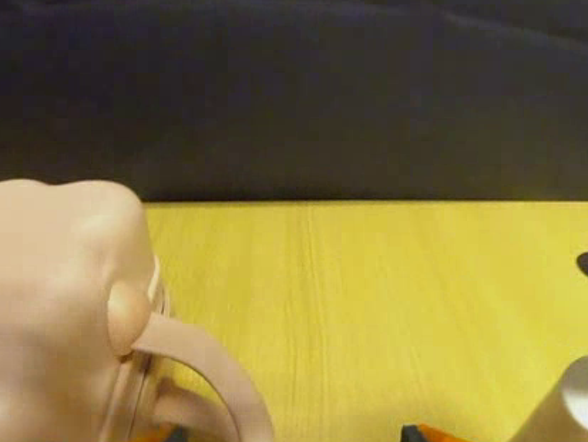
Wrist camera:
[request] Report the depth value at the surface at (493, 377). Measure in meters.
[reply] 0.277 meters
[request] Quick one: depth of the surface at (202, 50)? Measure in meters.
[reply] 0.345 meters
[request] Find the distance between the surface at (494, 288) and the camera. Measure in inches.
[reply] 13.9 inches
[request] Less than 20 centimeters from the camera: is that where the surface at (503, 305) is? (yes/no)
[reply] no
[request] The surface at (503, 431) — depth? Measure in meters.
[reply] 0.237 meters
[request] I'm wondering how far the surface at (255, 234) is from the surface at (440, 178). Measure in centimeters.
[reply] 19.7 centimeters
